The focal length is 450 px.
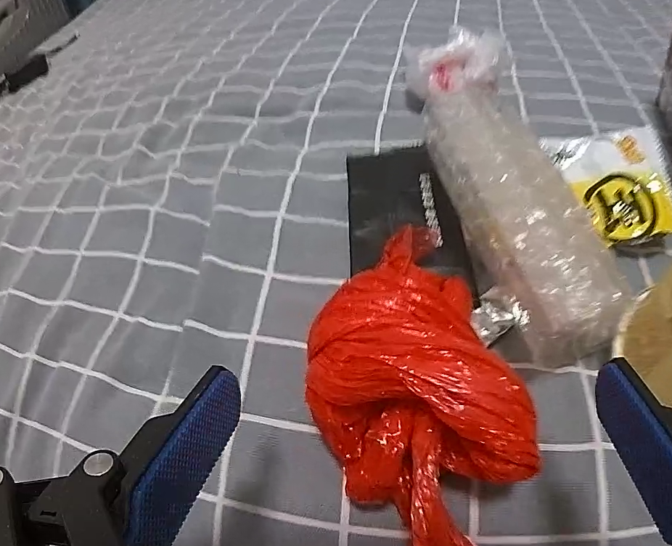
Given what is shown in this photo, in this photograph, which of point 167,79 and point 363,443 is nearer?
point 363,443

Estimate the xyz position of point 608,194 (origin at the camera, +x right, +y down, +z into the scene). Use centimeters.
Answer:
(14.1, -4.0, 19.9)

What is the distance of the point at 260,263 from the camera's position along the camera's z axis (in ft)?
0.738

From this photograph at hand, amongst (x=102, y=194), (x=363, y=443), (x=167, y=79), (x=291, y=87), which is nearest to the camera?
(x=363, y=443)

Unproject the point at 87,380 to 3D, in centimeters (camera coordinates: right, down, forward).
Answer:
(-12.9, 5.5, 19.9)

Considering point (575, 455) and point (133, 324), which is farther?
point (133, 324)

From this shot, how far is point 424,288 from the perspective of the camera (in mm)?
154

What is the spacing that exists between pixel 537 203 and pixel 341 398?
0.107 meters

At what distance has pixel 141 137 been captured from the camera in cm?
32.6

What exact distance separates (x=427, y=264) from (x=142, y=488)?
0.550ft

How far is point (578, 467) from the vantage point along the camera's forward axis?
5.51 inches

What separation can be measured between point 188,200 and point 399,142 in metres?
0.138

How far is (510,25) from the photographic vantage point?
0.391 m

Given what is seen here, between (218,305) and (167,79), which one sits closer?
(218,305)

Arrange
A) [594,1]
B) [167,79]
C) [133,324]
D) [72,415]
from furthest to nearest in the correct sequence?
[594,1] → [167,79] → [133,324] → [72,415]

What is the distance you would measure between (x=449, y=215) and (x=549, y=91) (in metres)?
0.163

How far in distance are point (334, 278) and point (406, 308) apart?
7.3cm

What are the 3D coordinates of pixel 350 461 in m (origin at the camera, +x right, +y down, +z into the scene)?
(0.003, 0.066, 0.147)

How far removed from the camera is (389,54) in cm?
35.8

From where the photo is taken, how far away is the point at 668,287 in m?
0.127

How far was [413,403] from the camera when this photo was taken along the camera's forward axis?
0.135 m

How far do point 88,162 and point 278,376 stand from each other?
259 millimetres

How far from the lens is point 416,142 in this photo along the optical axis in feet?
0.883
